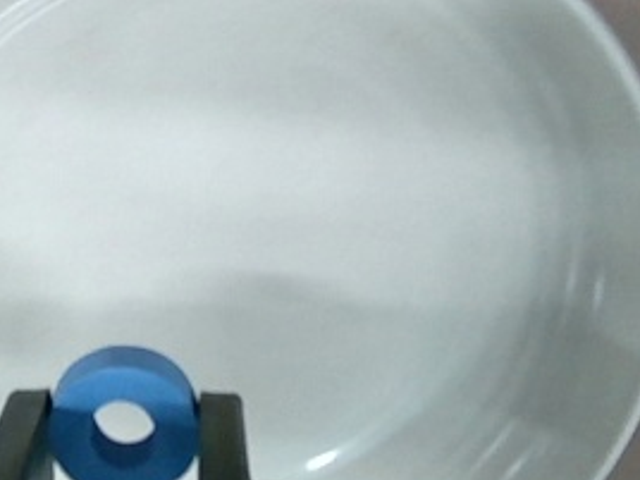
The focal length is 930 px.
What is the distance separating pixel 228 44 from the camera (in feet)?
0.649

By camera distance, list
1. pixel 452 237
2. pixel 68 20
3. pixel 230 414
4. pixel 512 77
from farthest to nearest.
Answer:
pixel 452 237
pixel 512 77
pixel 68 20
pixel 230 414

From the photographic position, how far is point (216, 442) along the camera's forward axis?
14.3 centimetres

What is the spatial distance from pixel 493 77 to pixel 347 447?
0.333 feet

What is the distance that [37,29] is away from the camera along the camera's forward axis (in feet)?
0.607

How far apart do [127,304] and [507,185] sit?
93 mm

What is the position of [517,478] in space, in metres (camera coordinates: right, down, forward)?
(0.047, 0.058, 0.246)

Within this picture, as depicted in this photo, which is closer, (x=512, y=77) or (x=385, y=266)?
(x=512, y=77)

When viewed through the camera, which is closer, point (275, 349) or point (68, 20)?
point (68, 20)

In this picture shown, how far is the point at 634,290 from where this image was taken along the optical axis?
0.225 m

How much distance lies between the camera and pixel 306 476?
248 millimetres

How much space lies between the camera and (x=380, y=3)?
0.197 meters

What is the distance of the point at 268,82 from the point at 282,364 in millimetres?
72

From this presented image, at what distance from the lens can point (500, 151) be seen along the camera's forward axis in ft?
0.714

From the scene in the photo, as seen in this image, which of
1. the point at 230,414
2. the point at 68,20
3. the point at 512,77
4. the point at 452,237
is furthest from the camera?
the point at 452,237

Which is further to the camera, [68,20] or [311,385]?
[311,385]

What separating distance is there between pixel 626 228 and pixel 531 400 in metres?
0.051

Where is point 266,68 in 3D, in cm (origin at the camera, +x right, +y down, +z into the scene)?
(-1.2, -3.8, 20.2)

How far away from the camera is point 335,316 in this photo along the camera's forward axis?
231 mm

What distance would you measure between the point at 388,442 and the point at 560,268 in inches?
2.46

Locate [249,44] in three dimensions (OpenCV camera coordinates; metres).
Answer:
(-0.015, -0.043, 0.199)

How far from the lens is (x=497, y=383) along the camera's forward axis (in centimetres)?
24.2

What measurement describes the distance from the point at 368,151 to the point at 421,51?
26 mm
